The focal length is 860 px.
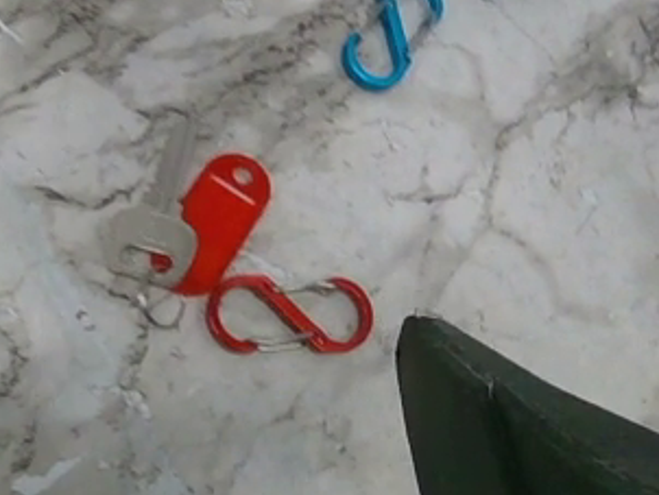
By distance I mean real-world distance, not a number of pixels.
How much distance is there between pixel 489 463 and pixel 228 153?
0.536 ft

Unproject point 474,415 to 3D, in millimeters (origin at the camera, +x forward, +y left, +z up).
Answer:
(116, -18, -22)

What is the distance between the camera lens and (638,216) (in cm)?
32.5

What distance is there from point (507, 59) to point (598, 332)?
0.101 meters

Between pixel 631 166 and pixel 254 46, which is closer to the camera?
pixel 254 46

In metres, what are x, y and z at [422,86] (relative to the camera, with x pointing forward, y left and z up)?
(0.299, -0.031, 0.055)

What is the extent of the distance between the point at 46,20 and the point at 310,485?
0.154 meters

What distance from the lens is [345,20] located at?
29.2 centimetres

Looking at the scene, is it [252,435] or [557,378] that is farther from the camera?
[557,378]

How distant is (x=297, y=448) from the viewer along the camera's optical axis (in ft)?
0.794

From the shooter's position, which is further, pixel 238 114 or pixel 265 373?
pixel 238 114

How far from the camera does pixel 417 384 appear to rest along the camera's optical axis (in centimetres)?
14.3

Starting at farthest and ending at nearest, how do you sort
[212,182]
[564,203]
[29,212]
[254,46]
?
[564,203] > [254,46] > [212,182] > [29,212]

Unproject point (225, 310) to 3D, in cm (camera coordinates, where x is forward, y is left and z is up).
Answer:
(24.3, 3.0, -1.8)

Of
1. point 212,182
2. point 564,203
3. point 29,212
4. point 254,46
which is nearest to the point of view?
point 29,212

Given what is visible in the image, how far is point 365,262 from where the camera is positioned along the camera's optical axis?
26.9 cm

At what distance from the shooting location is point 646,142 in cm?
33.8

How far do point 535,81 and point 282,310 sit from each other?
14.0 centimetres

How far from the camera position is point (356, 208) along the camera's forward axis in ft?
0.895

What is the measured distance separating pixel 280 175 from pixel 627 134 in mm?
144

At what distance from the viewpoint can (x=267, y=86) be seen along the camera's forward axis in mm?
271

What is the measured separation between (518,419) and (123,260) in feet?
0.507

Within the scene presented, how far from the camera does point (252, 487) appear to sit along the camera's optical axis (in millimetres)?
233
